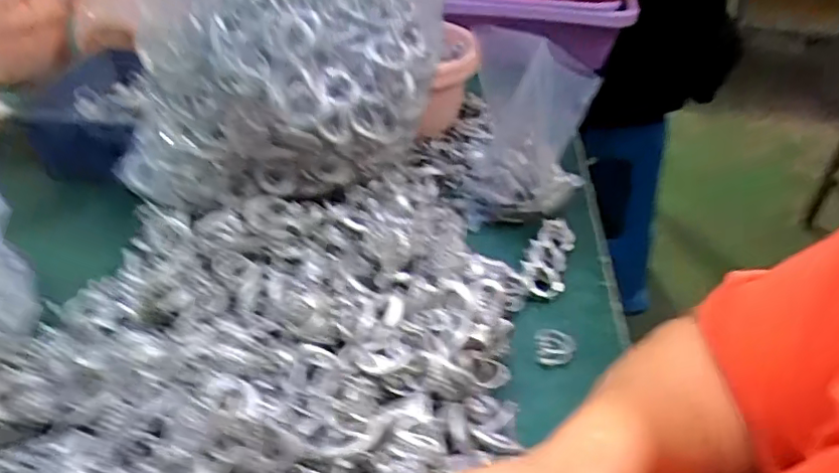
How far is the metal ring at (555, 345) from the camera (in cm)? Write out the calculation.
Endpoints: (534, 346), (576, 346)
Real span ≈ 2.9 cm
Apparent span = 576 - 534 = 42 px
Focal length ≈ 600 px
Depth = focal length * real span / apparent span = 600 * 2.9 / 42 = 41.4 cm
